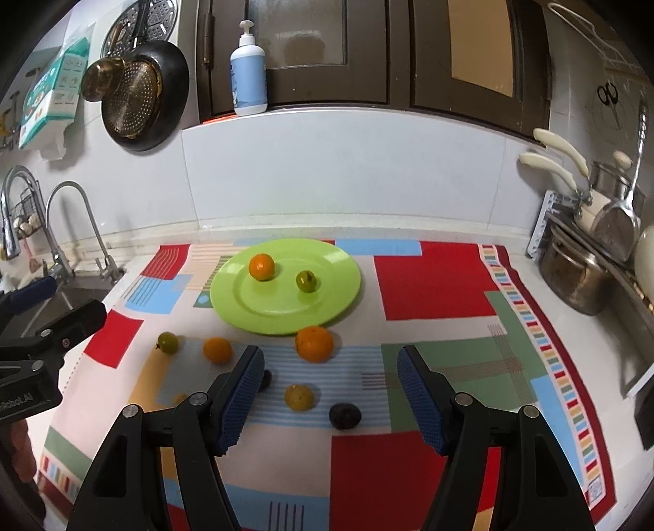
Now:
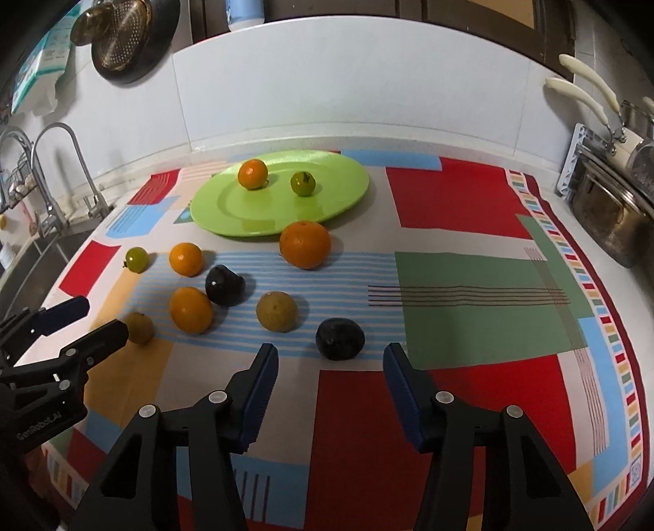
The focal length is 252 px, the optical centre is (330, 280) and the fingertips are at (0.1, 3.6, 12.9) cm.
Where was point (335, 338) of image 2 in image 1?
[341, 416]
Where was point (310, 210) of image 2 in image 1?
[314, 308]
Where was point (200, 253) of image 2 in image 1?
[230, 347]
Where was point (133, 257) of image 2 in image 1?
[165, 340]
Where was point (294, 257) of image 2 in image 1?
[307, 356]
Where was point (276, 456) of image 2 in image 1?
[306, 492]
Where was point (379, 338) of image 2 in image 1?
[371, 412]
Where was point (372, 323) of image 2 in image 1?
[366, 402]
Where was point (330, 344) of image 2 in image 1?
[338, 420]
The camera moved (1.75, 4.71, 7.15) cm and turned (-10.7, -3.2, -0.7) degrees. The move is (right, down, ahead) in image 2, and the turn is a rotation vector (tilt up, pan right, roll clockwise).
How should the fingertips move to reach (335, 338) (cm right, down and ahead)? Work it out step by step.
In image 1: (341, 416)
Lens distortion: too large to triangulate
Depth ~ 13.9 cm
Right of the camera = (x - centre x) * depth / focal length = (335 - 330) * 13.9 / 252 = 0.3 cm
Down from the camera = (y - centre y) * depth / focal length = (338 - 280) * 13.9 / 252 = 3.2 cm
From the fingertips = (right, down, depth) - fingertips = (0.3, 3.2, 13.9) - (0.1, 3.6, 12.9) = (0.2, -0.4, 1.0) cm
Between the fingers? maybe
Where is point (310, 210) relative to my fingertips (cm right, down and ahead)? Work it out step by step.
In image 1: (314, 308)
Lens distortion: small
Without the rotation = (314, 308) rotated by (10.7, 3.2, 0.7) degrees = (328, 261)
Shift in y = 261 - 210 = 51 px
Pixels from centre = 261 - 280 = -19 px
Depth = (focal length * move down - pixels from centre * move ahead) / shift = (252 * 4.71 - (-19) * 7.15) / 51 = (1186.92 - (-135.85)) / 51 = 1322.77 / 51 = 25.9 cm
Right of the camera ~ -2.1 cm
Down from the camera ~ -7.4 cm
From the fingertips = (right, down, depth) - fingertips = (-2.1, -7.4, 25.9) - (0.1, 3.6, 12.9) = (-2.2, -11.0, 13.0) cm
Between the fingers? no
